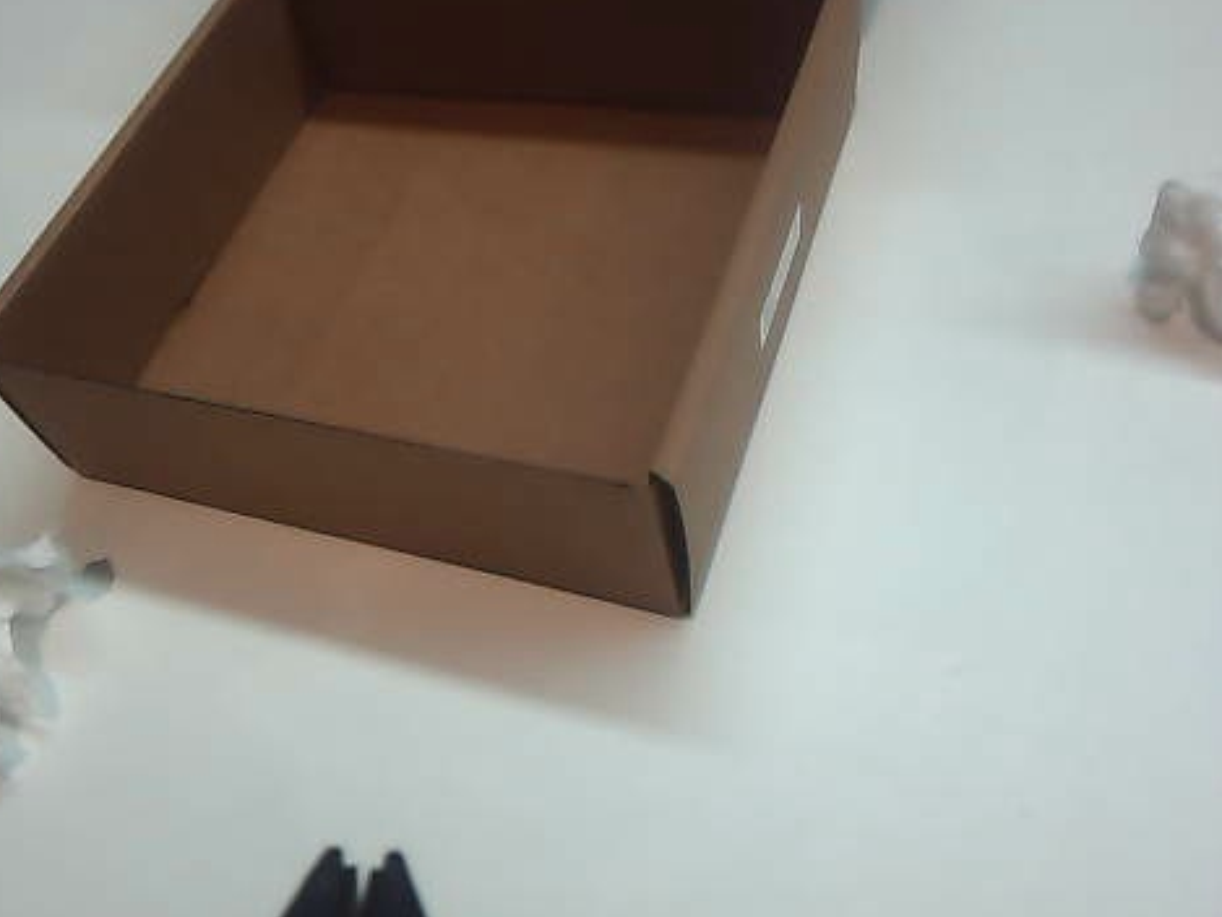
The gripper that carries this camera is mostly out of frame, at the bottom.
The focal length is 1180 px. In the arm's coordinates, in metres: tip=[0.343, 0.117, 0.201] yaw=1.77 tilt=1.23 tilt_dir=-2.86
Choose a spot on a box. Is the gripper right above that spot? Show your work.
Box: at (423, 272)
Going straight down, the gripper lands: below the image
Gap right in the image ≈ -0.050 m
Gap up in the image ≈ 0.252 m
Image right, in the arm's axes = (cos(yaw), sin(yaw)) = (cos(1.77), sin(1.77)) = (-0.198, 0.980)
Image up, in the arm's axes = (-sin(yaw), cos(yaw)) = (-0.980, -0.198)
Move = gap right × image right + gap up × image up = -0.050 × (-0.198, 0.980) + 0.252 × (-0.980, -0.198) = (-0.237, -0.099) m
Target = tip + move = (0.343, 0.117) + (-0.237, -0.099) = (0.106, 0.018) m
Length of the move = √((-0.237)² + (-0.099)²) = 0.257 m
Lined up (within 0.02 m)? 0.257 ≥ 0.02, so no
